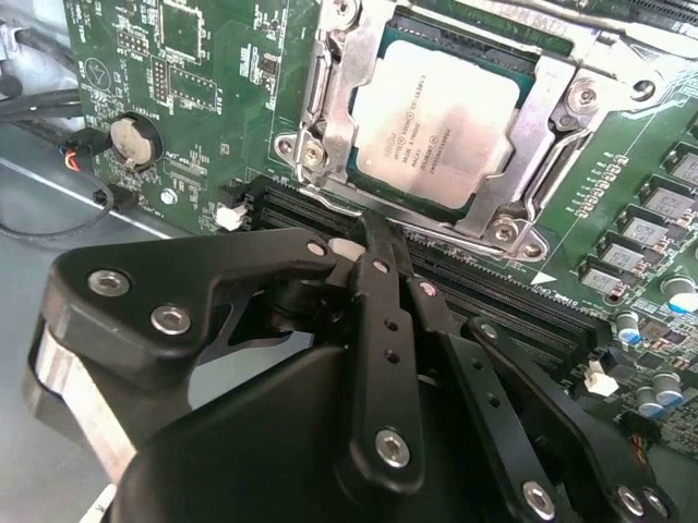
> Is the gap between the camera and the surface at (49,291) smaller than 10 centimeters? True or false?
true
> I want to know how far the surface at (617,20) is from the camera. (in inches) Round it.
4 inches
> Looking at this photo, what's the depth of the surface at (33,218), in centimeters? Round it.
20 centimeters
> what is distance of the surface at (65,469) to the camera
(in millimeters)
127 millimeters
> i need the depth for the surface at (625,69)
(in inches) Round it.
4 inches
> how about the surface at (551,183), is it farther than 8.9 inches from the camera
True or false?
false
